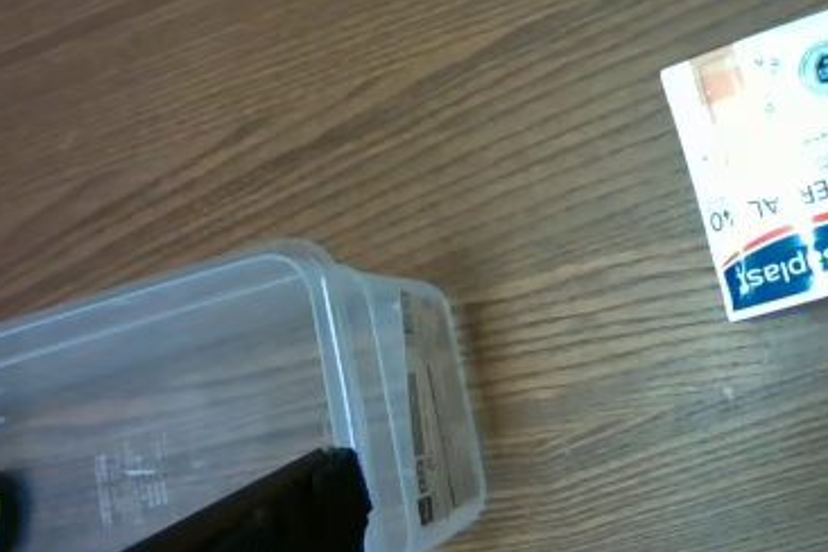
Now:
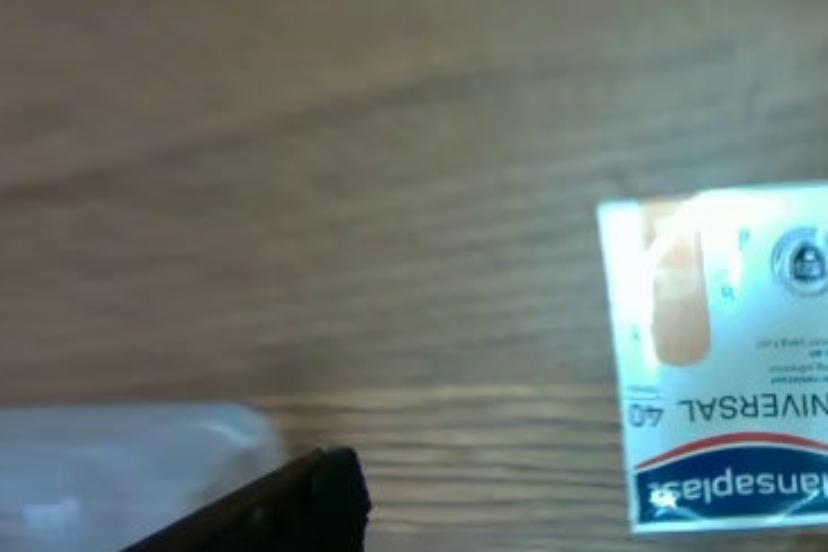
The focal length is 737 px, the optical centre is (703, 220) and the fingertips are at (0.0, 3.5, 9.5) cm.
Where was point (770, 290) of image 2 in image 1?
[802, 97]
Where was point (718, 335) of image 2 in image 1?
[768, 143]
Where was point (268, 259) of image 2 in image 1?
[413, 194]
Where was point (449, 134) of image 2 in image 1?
[537, 68]
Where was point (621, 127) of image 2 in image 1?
[670, 31]
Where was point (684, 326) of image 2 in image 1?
[740, 142]
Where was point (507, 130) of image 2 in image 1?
[582, 55]
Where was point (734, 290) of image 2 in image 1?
[774, 105]
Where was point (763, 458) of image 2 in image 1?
[825, 234]
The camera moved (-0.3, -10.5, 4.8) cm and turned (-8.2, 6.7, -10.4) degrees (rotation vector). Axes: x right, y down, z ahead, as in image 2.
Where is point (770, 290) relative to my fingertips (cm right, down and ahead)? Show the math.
In image 1: (802, 97)
Lens distortion: small
Without the rotation = (802, 97) rotated by (8.2, -6.7, 10.4) degrees = (748, 0)
Parallax in y = 0 - 290 = -290 px
Pixels from centre = 0 - 220 = -220 px
Depth = (focal length · move down - pixels from centre · move ahead) / parallax = (737 · (-10.5) - (-220) · 4.8) / (-290) = (-7738.5 - (-1056)) / (-290) = -6682.5 / (-290) = 23.0 cm
Right of the camera = (x - centre x) · depth / focal length = (770 - 703) · 23.0 / 737 = 2.1 cm
Down from the camera = (y - centre y) · depth / focal length = (290 - 220) · 23.0 / 737 = 2.2 cm
From the fingertips = (right, down, depth) - fingertips = (2.1, 2.2, 23.0) - (0.0, 3.5, 9.5) = (2.1, -1.3, 13.5) cm
Between the fingers? no
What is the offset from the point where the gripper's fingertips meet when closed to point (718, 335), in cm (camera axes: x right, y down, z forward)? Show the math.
In image 1: (768, 143)
Lens distortion: small
Without the rotation = (768, 143) rotated by (8.2, -6.7, 10.4) degrees = (705, 41)
Parallax in y = 41 - 335 = -294 px
Pixels from centre = 41 - 220 = -179 px
Depth = (focal length · move down - pixels from centre · move ahead) / parallax = (737 · (-10.5) - (-179) · 4.8) / (-294) = (-7738.5 - (-859.2)) / (-294) = -6879.3 / (-294) = 23.4 cm
Right of the camera = (x - centre x) · depth / focal length = (718 - 703) · 23.4 / 737 = 0.5 cm
Down from the camera = (y - centre y) · depth / focal length = (335 - 220) · 23.4 / 737 = 3.7 cm
From the fingertips = (right, down, depth) - fingertips = (0.5, 3.7, 23.4) - (0.0, 3.5, 9.5) = (0.5, 0.2, 13.9) cm
Between the fingers? no
